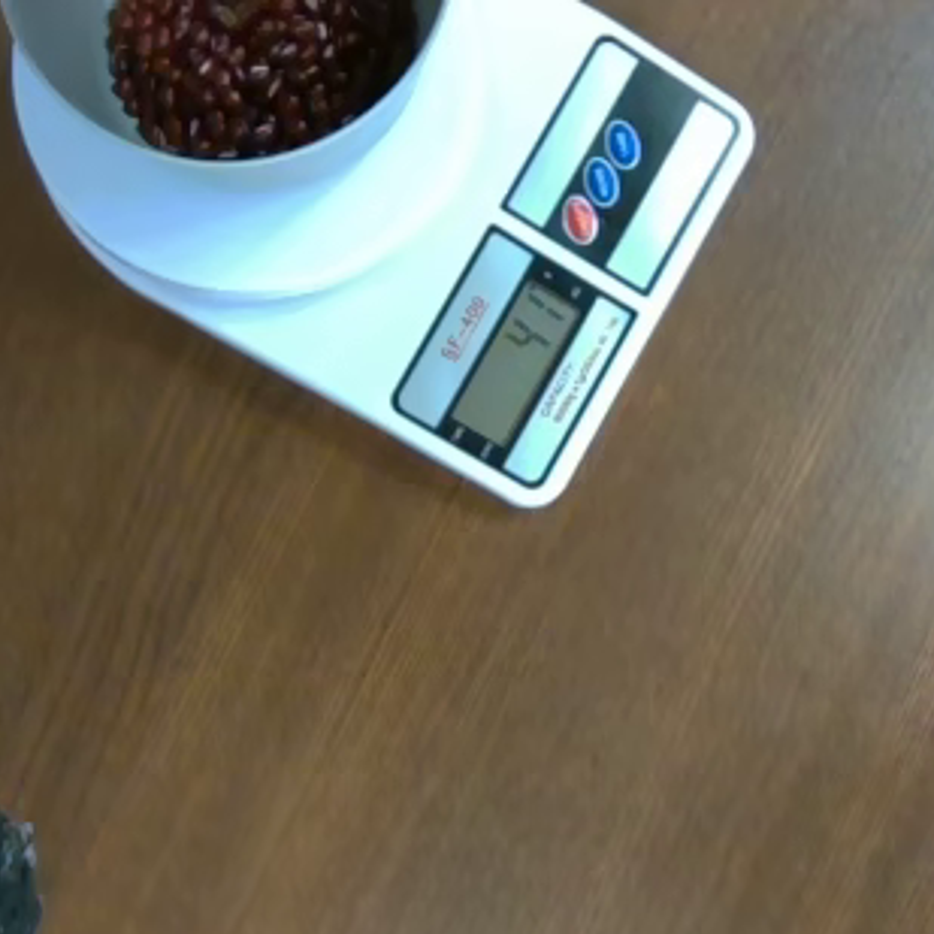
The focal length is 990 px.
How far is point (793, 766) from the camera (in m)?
0.331
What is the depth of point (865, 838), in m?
0.330
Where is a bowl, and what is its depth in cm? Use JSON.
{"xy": [74, 61], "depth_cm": 27.3}
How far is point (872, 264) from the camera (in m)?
0.340
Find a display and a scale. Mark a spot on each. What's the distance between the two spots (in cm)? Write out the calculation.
Display: pixel (539, 327), depth ≈ 31.8 cm
Scale: pixel (442, 282), depth ≈ 31.4 cm
Gap across the image ≈ 3.4 cm
Depth gap = 31.8 − 31.4 = 0.4 cm
Distance = √(gap across the image² + depth gap²) = √(3.4² + 0.4²) = 3.4 cm
